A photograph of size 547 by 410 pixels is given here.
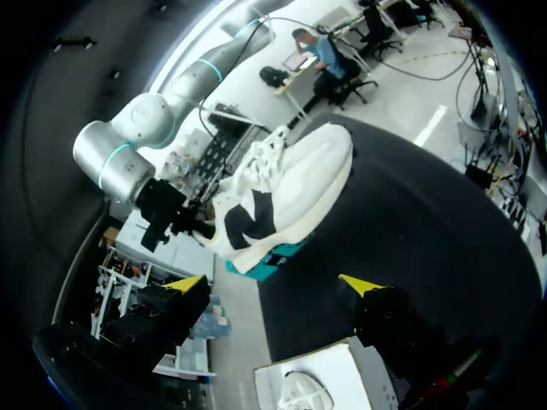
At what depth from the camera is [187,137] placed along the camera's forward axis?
9.272 feet

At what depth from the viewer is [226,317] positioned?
2.059m

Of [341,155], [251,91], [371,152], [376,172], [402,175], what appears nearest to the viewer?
[341,155]

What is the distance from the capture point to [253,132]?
299.7 cm

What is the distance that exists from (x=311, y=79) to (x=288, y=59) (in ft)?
1.996

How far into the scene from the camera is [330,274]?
1.415ft

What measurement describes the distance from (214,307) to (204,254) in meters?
1.277

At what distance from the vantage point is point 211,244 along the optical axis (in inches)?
10.74

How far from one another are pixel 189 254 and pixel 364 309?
335.9 cm

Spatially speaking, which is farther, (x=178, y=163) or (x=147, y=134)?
(x=178, y=163)

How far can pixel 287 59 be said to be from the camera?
82.05 inches

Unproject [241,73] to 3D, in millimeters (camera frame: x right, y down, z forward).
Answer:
(-538, -2258, 2345)

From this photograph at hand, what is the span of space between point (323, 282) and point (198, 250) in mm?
3208

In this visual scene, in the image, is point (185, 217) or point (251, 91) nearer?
point (185, 217)

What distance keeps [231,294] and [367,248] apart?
2.334 m

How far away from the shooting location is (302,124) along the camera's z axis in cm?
287.2

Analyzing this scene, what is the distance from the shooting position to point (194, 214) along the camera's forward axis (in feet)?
0.943

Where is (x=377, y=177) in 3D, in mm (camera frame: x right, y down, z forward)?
(286, -90, 436)

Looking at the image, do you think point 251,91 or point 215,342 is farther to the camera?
point 251,91

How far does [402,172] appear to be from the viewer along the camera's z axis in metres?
0.373

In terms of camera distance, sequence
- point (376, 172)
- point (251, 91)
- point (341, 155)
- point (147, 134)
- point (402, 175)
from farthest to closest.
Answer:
point (251, 91), point (376, 172), point (402, 175), point (147, 134), point (341, 155)

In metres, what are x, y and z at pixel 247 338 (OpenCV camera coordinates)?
(-0.290, 1.419, 1.604)

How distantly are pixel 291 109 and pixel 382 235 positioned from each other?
3113mm
